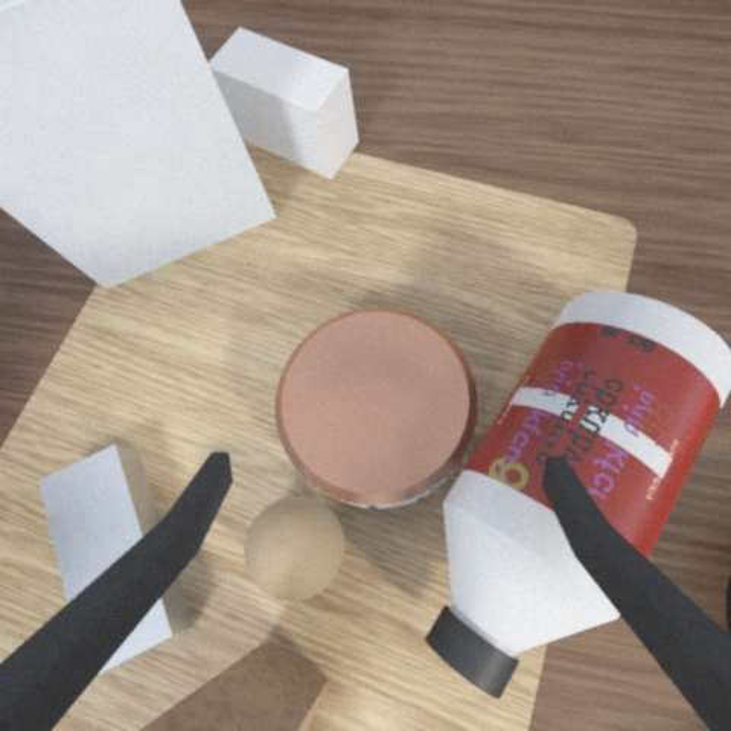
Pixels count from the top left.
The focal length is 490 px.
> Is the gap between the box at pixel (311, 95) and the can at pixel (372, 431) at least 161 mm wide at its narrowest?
No
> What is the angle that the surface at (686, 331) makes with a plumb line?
84 degrees
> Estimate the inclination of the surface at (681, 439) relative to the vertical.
55 degrees
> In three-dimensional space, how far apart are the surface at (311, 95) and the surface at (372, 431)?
166 mm
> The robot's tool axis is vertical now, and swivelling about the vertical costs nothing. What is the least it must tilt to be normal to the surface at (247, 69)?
0 degrees
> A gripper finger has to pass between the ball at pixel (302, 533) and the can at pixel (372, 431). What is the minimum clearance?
4 mm
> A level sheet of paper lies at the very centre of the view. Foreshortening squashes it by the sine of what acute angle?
70 degrees
